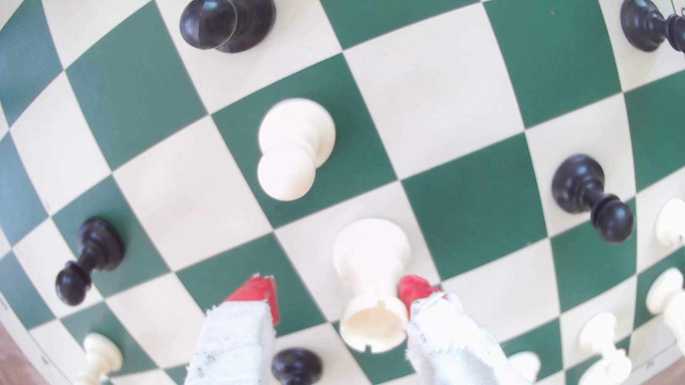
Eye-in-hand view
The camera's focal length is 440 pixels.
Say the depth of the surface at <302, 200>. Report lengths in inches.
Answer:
4.7 in
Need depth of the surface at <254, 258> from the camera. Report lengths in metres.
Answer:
0.126 m
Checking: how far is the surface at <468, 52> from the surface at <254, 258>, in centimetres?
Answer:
8.3 cm
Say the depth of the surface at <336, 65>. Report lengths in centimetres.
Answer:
10.3 cm
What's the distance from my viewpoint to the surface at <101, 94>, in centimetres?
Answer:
10.1 cm
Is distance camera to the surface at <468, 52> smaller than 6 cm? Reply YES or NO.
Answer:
NO
